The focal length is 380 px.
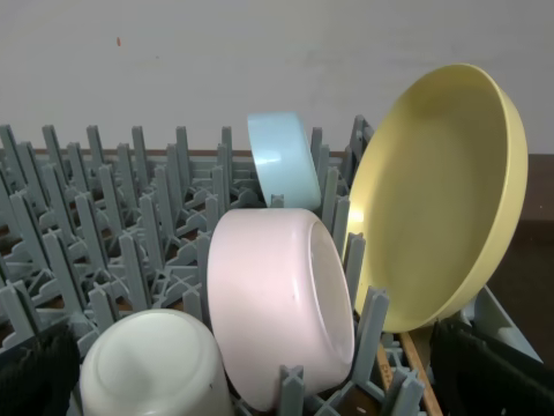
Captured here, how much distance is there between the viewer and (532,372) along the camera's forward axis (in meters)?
0.069

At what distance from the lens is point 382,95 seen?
1.916ft

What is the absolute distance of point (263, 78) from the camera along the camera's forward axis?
56.0 centimetres

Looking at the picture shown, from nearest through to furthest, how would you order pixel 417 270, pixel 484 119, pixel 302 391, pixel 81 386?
pixel 81 386, pixel 302 391, pixel 484 119, pixel 417 270

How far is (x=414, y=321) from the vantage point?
23.9cm

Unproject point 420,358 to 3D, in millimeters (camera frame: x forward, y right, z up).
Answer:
(265, 99, -104)

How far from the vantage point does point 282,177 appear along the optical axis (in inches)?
12.64

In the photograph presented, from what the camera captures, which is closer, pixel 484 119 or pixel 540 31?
pixel 484 119

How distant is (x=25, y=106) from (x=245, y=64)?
0.351 meters

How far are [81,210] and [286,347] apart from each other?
0.223 m

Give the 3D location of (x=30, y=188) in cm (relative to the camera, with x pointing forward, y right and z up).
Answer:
(42.1, -29.1, 2.3)

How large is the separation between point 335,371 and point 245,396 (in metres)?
0.046

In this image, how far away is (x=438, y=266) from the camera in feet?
0.819

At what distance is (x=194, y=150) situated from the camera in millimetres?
604

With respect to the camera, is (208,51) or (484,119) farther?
(208,51)

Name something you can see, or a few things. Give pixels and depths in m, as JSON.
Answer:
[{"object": "light-blue bowl", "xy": [282, 162], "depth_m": 0.320}, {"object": "plate", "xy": [446, 198], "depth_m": 0.260}, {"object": "white bowl", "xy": [276, 288], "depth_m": 0.176}, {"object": "cup", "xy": [150, 364], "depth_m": 0.149}]

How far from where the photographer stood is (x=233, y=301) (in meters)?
0.176

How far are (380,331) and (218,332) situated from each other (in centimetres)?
10.2
